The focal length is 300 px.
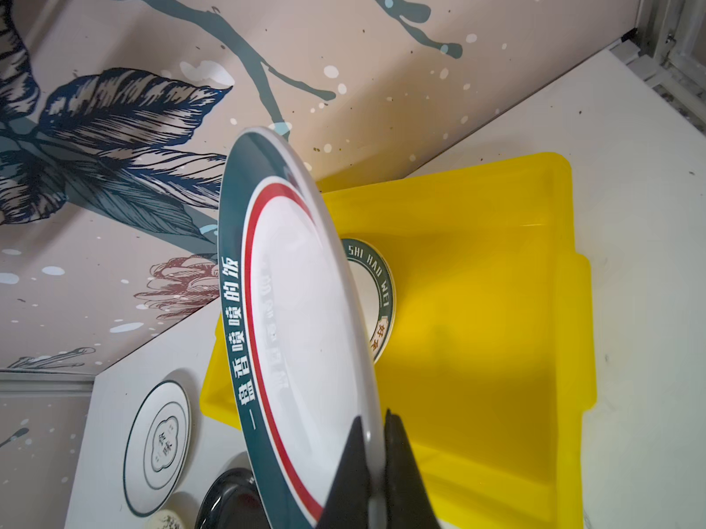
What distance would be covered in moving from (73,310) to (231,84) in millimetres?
511

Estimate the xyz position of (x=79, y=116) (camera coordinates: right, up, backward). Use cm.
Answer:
(-26.5, 13.6, -31.2)

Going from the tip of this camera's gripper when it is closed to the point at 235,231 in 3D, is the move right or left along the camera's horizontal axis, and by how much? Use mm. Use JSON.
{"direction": "left", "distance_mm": 82}

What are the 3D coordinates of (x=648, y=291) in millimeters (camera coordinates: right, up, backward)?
(247, -21, -227)

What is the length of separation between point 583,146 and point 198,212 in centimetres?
48.2

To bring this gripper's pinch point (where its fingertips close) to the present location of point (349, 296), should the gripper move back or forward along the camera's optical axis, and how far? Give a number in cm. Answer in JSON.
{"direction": "back", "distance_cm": 1.9}

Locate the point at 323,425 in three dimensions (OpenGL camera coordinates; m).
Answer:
(-0.014, -0.078, -0.158)

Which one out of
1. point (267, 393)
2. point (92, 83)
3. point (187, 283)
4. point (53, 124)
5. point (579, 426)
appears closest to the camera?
point (579, 426)

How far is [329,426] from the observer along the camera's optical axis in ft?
0.50

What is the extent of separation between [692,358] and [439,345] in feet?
0.64

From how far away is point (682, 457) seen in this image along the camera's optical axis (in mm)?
192

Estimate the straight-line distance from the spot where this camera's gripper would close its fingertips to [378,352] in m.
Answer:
0.23

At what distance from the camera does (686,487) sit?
0.616 ft

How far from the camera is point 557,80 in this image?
34.3 centimetres

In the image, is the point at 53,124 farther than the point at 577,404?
Yes

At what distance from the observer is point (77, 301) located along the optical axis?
54.8cm

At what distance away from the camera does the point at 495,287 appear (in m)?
0.29

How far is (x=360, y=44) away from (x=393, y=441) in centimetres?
32.5

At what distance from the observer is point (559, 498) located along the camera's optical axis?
15.8 centimetres

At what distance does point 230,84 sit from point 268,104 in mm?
38

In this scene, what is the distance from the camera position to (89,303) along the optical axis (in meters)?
0.56

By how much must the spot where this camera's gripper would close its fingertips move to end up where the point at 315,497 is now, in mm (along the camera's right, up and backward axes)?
(-25, -60, -58)

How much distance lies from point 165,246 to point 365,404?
19.73 inches

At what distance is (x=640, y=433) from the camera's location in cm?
20.8

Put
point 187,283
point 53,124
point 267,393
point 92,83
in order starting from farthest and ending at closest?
1. point 187,283
2. point 53,124
3. point 92,83
4. point 267,393

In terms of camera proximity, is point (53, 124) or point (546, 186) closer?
point (546, 186)

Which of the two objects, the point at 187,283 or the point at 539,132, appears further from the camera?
the point at 187,283
